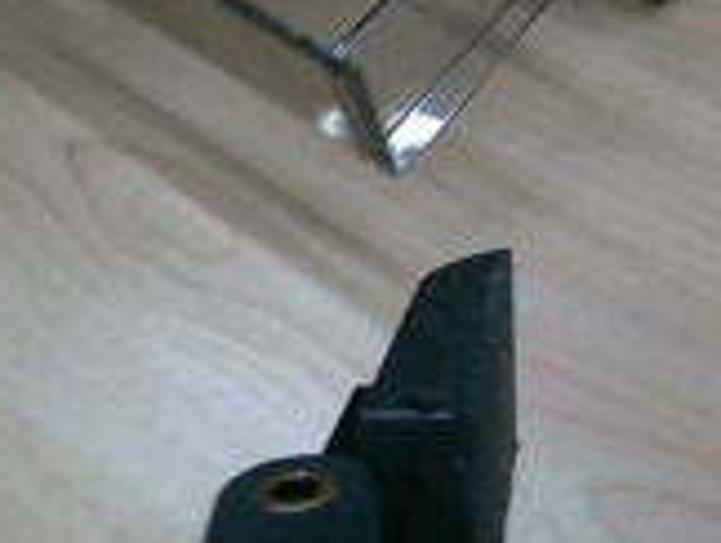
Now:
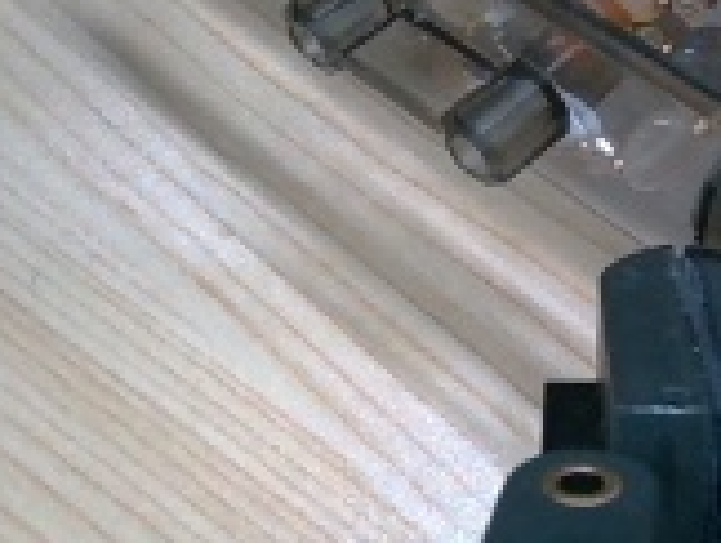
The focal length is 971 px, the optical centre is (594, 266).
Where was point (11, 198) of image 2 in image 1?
out of view
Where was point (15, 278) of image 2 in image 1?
out of view
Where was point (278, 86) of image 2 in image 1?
out of view
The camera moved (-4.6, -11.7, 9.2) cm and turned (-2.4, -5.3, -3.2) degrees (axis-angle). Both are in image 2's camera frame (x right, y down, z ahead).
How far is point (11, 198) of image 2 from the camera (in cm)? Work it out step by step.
Same point in image 1: out of view, so can't triangulate
Estimated depth ~ 16.4 cm
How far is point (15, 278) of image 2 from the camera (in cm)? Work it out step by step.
Same point in image 1: out of view, so can't triangulate
Estimated depth ~ 15.6 cm
